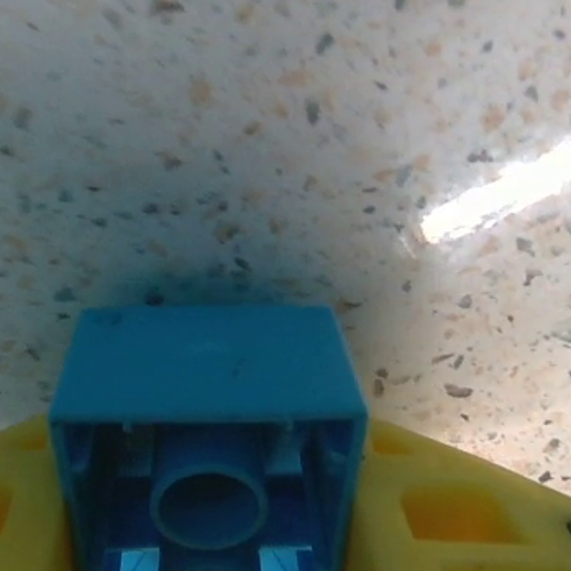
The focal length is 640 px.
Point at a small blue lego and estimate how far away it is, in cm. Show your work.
Position in the image: (207, 427)
Endpoints: (56, 456), (360, 456)
Span in pixels = 360 − 56 = 304 px
Physical span ≈ 3.2 cm
Distance = focal length × physical span ÷ span in pixels = 640 × 3.2 ÷ 304 = 6.7 cm
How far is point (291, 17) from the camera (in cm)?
7.5
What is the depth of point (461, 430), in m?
0.096
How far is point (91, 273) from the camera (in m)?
0.089
